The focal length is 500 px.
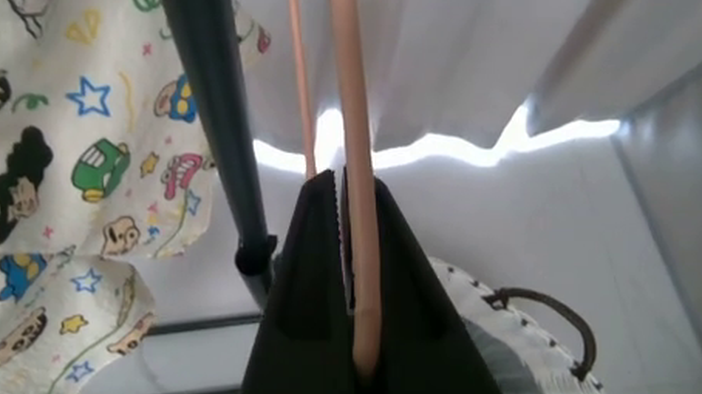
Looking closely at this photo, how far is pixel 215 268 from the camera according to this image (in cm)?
106.4

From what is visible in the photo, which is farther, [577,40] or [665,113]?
[665,113]

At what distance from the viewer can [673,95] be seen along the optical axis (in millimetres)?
1119

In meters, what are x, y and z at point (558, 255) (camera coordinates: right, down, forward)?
(0.460, 0.131, 1.168)

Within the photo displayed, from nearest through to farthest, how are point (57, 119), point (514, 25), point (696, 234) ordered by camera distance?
point (57, 119) → point (514, 25) → point (696, 234)

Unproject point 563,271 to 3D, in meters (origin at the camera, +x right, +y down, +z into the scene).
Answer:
(0.468, 0.165, 1.160)

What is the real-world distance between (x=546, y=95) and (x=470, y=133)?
17.4 cm

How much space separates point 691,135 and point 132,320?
3.718 ft

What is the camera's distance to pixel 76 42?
0.880 feet

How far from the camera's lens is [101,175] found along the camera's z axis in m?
0.331

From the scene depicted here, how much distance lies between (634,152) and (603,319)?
1.307 feet

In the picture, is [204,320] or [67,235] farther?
[204,320]

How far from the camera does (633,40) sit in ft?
3.011

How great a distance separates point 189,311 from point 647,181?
1070mm

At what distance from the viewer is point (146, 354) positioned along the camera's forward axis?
3.270 ft

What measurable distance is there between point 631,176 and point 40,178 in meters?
1.274

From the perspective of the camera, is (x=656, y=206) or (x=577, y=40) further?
(x=656, y=206)

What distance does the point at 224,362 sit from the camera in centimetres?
101.6

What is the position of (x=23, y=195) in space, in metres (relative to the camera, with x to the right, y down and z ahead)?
(-0.195, -0.001, 0.278)

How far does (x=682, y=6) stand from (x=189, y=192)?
839 mm

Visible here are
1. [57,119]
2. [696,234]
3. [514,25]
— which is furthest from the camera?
[696,234]

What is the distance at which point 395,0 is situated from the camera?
711 mm

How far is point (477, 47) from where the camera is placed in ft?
2.790
